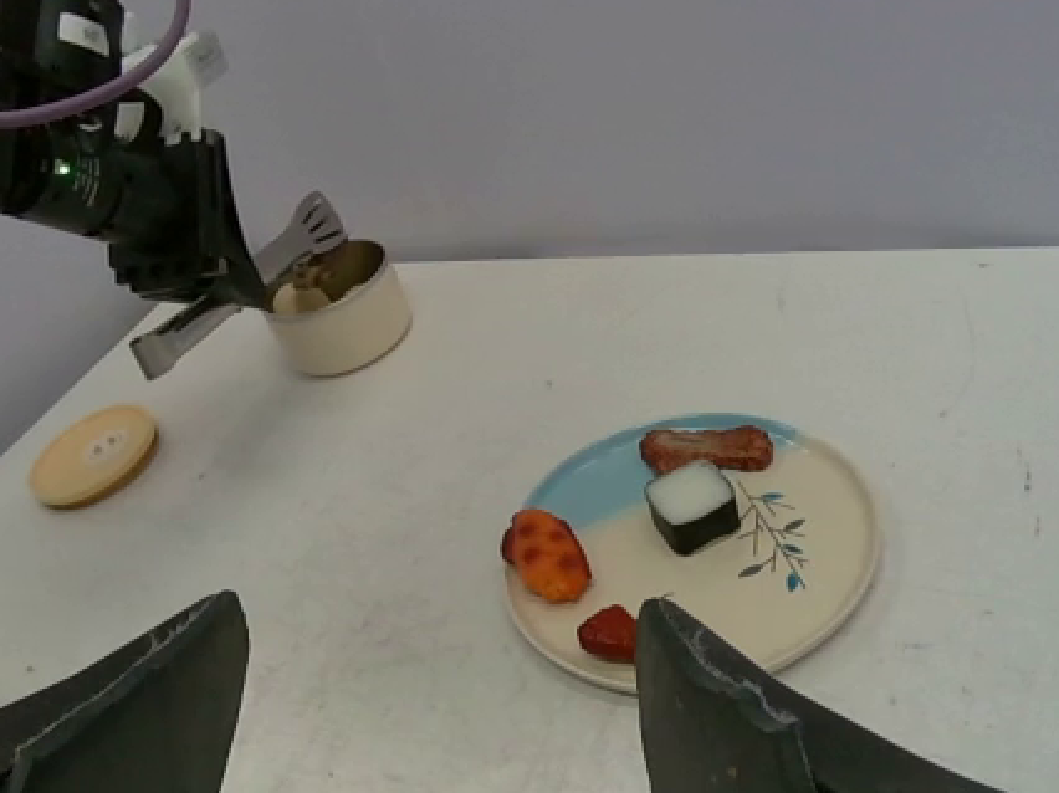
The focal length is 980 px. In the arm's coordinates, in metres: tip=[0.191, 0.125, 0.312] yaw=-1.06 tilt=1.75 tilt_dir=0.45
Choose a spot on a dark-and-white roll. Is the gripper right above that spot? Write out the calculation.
Dark-and-white roll: pixel (694, 508)
Where the gripper would land: below the image
Error right in the image ≈ 0.046 m
Error up in the image ≈ 0.301 m
Image right, in the arm's axes = (cos(yaw), sin(yaw)) = (cos(-1.06), sin(-1.06)) = (0.489, -0.872)
Image up, in the arm's axes = (-sin(yaw), cos(yaw)) = (0.872, 0.489)
Move = error right * image right + error up * image up = 0.046 * (0.489, -0.872) + 0.301 * (0.872, 0.489) = (0.285, 0.107) m
Goal = tip + move = (0.191, 0.125) + (0.285, 0.107) = (0.476, 0.232) m
Distance to move = sqrt(0.285^2 + 0.107^2) = 0.304 m
Lined up (within 0.02 m)? 0.304 >= 0.02, so no
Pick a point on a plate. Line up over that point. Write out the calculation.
Plate: pixel (814, 560)
Where the gripper would land: below the image
Error right in the image ≈ 0.099 m
Error up in the image ≈ 0.271 m
Image right, in the arm's axes = (cos(yaw), sin(yaw)) = (cos(-1.06), sin(-1.06)) = (0.489, -0.872)
Image up, in the arm's axes = (-sin(yaw), cos(yaw)) = (0.872, 0.489)
Move = error right * image right + error up * image up = 0.099 * (0.489, -0.872) + 0.271 * (0.872, 0.489) = (0.285, 0.046) m
Goal = tip + move = (0.191, 0.125) + (0.285, 0.046) = (0.476, 0.171) m
Distance to move = sqrt(0.285^2 + 0.046^2) = 0.289 m
Lined up to begin with (within 0.02 m)? 0.289 >= 0.02, so no
